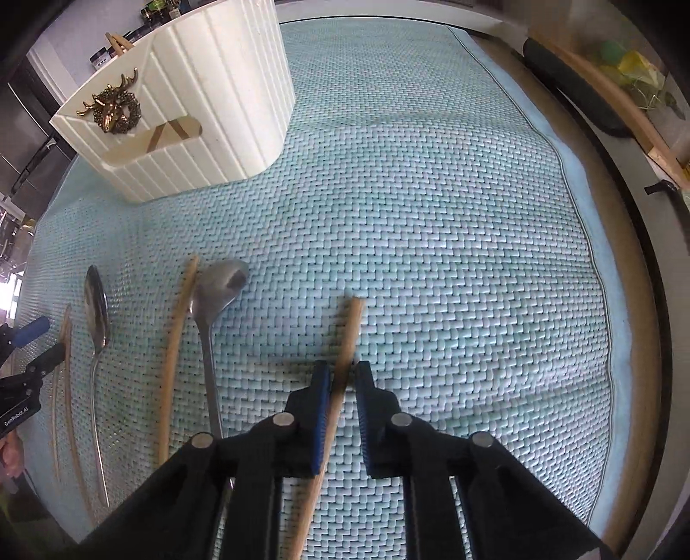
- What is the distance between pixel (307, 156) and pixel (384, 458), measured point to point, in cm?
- approx 18.1 centimetres
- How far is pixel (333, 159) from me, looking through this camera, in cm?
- About 16.3 centimetres.
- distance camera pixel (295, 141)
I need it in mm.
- It's about 171 millimetres away.
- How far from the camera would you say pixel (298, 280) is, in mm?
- I'd estimate 139 millimetres.
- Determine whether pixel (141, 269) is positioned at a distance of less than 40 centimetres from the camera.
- Yes.
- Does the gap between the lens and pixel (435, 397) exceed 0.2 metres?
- No.
